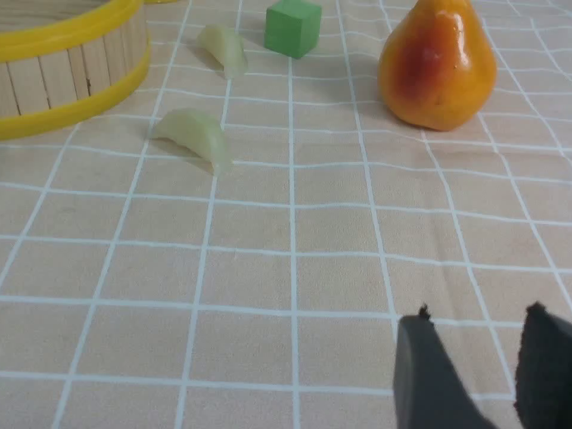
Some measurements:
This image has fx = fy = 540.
The distance from the camera to the dumpling at (197, 135) comes out to 341 millimeters.
Of the point at (402, 33) and the point at (226, 335), the camera is closer to the point at (226, 335).
From the camera, the point at (472, 155) is more distant than the point at (157, 291) by 108 millimeters.
Between the point at (11, 171) and the point at (370, 382), the one lying at greater depth is the point at (11, 171).
The z-distance from the camera to the point at (253, 25) is 503 millimeters.
Taking depth into account, the dumpling at (197, 135) and the point at (253, 25) are 207 millimeters apart.
